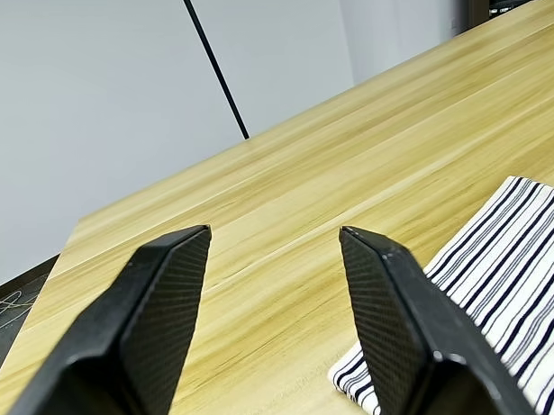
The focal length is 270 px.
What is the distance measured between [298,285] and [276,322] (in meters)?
0.050

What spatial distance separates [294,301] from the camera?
291 mm

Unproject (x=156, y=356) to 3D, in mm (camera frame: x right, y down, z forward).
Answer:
(-27, 33, 60)

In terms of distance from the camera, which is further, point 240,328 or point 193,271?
point 240,328

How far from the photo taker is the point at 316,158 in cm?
54.8

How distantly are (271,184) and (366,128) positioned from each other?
0.242m

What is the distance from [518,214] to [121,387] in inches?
14.47

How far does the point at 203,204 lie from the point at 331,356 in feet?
1.327

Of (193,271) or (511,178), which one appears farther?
(511,178)

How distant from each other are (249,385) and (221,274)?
160 mm

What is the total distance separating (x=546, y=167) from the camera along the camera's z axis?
31.9cm

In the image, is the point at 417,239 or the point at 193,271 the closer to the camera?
the point at 193,271

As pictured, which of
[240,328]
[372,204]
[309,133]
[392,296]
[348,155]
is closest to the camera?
[392,296]

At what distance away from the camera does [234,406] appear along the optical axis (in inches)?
8.78

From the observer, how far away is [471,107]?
1.594ft

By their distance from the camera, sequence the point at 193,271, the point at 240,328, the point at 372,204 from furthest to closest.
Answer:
the point at 372,204
the point at 240,328
the point at 193,271

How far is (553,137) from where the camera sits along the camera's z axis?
35.5 cm

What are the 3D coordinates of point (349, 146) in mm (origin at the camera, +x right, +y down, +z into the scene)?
(145, -121, 541)

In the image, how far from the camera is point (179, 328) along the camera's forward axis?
0.234 feet

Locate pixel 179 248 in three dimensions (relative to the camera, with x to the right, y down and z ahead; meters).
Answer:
(-0.026, 0.011, 0.074)

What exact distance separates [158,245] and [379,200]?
35.3 cm

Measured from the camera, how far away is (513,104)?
0.445m

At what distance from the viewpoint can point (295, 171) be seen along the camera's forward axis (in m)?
0.538
